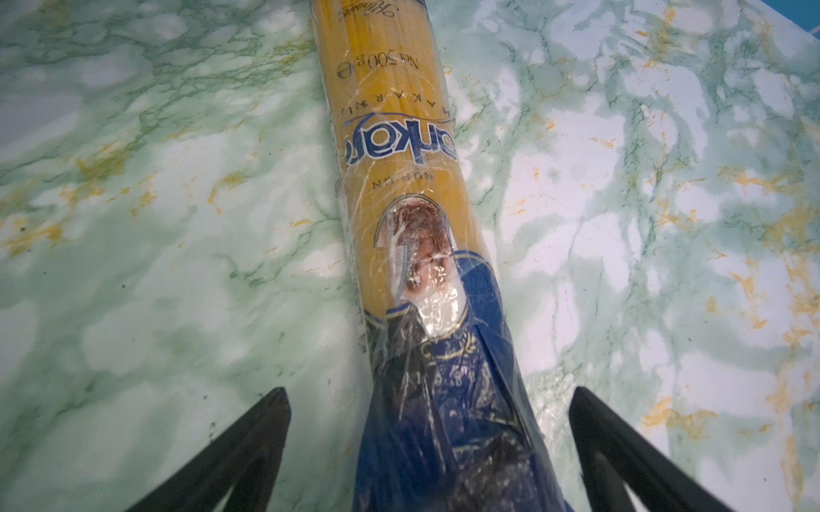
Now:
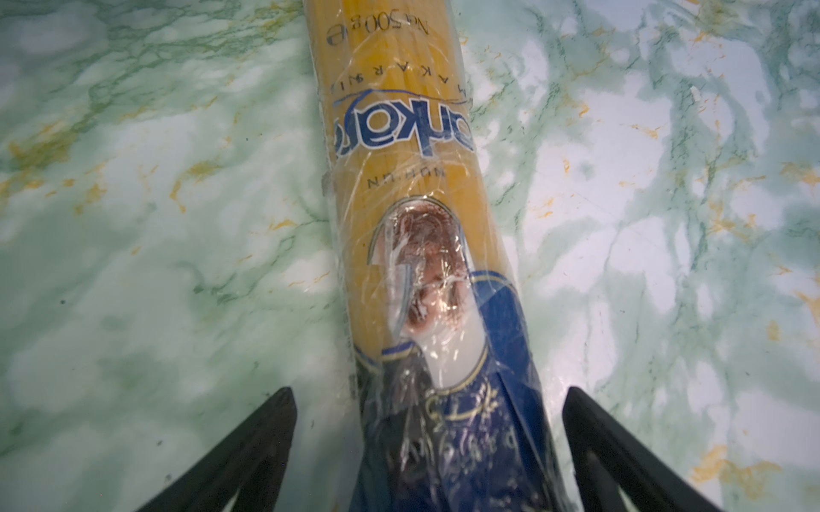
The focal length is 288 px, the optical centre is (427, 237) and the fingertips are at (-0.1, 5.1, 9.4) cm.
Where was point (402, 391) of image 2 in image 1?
[403, 339]
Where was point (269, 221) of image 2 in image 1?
[290, 220]
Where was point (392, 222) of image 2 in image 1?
[392, 214]
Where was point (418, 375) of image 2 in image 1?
[415, 326]
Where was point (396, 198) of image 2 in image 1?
[395, 196]
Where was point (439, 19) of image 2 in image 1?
[427, 56]
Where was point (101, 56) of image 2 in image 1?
[148, 88]
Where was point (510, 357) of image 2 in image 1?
[486, 315]
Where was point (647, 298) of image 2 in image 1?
[604, 279]
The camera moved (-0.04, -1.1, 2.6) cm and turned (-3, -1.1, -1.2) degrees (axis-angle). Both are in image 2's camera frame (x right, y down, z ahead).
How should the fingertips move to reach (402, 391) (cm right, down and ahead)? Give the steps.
Same point in image 1: (403, 339)
Lens distortion: small
Corrected for the turn = (403, 339) rotated by (3, 1.1, 1.2) degrees = (407, 322)
Disparity in y = 322 - 391 = -69 px
Pixels from centre = 322 - 237 = 85 px
Depth = (focal length * move down - pixels from centre * move ahead) / disparity = (288 * (-1.1) - 85 * 2.6) / (-69) = (-316.8 - 221) / (-69) = -537.8 / (-69) = 7.8 cm
Right of the camera ~ -0.7 cm
Down from the camera ~ 3.9 cm
From the fingertips = (right, down, depth) - fingertips = (-0.7, 3.9, 7.8) - (-0.1, 5.1, 9.4) = (-0.6, -1.2, -1.6) cm
Is that point where the fingertips would close? maybe
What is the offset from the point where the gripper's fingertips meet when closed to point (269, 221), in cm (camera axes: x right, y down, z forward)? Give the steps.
Same point in image 1: (290, 220)
Lens distortion: small
Corrected for the turn = (290, 220) rotated by (3, 1.1, 1.2) degrees = (297, 202)
Disparity in x = 297 - 269 = 28 px
Pixels from centre = 297 - 427 = -130 px
Depth = (focal length * move right - pixels from centre * move ahead) / disparity = (288 * (-0.04) - (-130) * 2.6) / 28 = (-11.52 - (-338)) / 28 = 326.48 / 28 = 11.7 cm
Right of the camera = (x - centre x) * depth / focal length = (269 - 427) * 11.7 / 288 = -6.4 cm
Down from the camera = (y - centre y) * depth / focal length = (221 - 237) * 11.7 / 288 = -0.6 cm
From the fingertips = (right, down, depth) - fingertips = (-6.4, -0.6, 11.7) - (-0.1, 5.1, 9.4) = (-6.3, -5.7, 2.3) cm
Is that point where the fingertips would close? no
